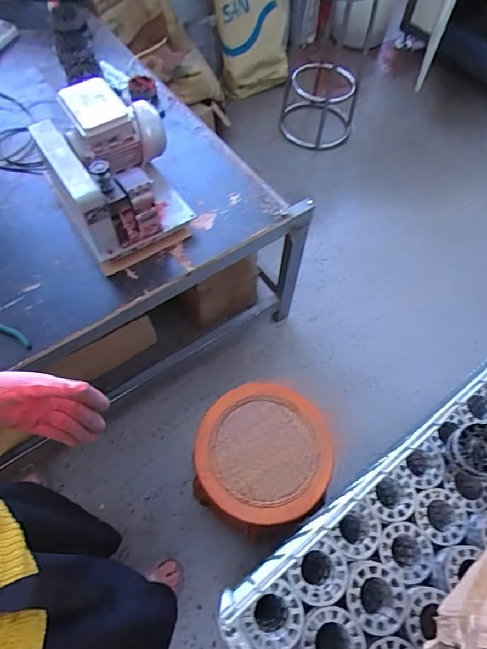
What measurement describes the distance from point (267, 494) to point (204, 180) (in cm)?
81.5

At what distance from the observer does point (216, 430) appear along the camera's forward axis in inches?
38.58

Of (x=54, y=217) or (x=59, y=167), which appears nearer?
(x=59, y=167)

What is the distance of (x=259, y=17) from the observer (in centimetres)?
228.3

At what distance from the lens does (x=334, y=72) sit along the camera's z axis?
2060 millimetres

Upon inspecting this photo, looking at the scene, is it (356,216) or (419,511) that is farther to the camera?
(356,216)

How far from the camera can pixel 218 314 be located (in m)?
1.513

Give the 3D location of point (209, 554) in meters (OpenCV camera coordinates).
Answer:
(-0.094, 0.635, 1.144)

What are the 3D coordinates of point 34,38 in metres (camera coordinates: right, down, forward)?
(-0.747, -1.021, 1.483)

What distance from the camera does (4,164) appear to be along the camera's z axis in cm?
114.0

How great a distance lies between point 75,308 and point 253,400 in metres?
0.459

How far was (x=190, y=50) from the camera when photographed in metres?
2.008

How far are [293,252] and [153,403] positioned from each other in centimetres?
66.5

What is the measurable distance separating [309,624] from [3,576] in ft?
1.367

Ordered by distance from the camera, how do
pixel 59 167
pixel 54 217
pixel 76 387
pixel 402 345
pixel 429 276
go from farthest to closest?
pixel 429 276 > pixel 402 345 > pixel 54 217 > pixel 59 167 > pixel 76 387

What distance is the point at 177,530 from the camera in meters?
1.182

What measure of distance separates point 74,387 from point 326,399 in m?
1.068

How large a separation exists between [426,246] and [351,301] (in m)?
0.459

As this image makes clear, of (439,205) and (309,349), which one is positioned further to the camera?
(439,205)

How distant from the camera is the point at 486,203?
5.939 feet

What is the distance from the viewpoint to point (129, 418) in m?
1.346

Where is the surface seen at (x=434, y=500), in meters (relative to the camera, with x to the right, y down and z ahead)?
(0.336, 0.309, 0.731)

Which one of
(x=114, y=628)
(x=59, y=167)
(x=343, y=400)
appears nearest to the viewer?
(x=114, y=628)
